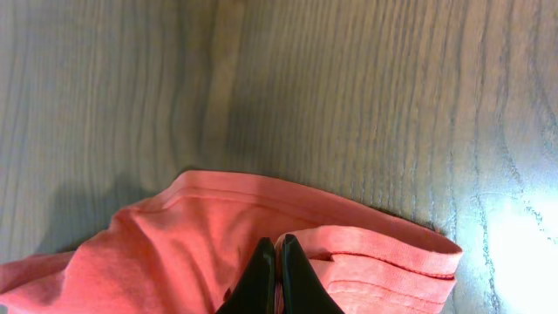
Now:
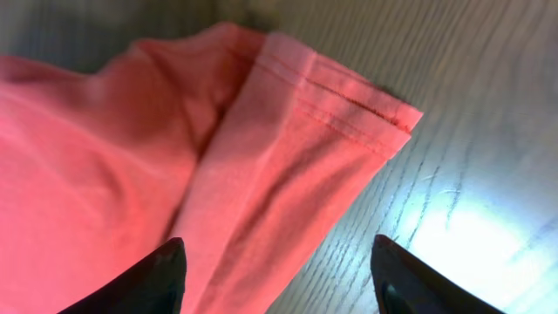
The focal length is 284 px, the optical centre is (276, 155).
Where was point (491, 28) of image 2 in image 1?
[449, 108]
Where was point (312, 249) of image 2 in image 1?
out of view
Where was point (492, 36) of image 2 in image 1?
[454, 116]
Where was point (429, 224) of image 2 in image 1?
out of view
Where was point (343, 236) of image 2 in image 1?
out of view
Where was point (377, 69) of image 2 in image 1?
[339, 181]
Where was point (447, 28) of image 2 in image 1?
[398, 121]
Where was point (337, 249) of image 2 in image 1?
out of view
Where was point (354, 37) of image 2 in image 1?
[304, 155]
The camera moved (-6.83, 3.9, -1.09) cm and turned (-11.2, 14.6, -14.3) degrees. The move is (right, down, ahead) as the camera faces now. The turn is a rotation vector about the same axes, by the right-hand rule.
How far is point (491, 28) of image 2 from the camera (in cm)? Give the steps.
In image 1: (449, 108)
Lens distortion: small
Corrected for the turn = (449, 108) rotated by (11.2, -14.6, 14.3) degrees = (378, 91)
Disparity in x = 378 - 491 = -113 px
Pixels from centre = 378 - 276 = 102 px
Depth = (focal length * move right - pixels from centre * move ahead) / disparity = (284 * (-6.83) - 102 * (-1.09)) / (-113) = (-1939.72 - (-111.18)) / (-113) = -1828.54 / (-113) = 16.2 cm
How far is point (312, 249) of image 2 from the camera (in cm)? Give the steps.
In image 1: out of view, so can't triangulate
Depth: about 20.3 cm
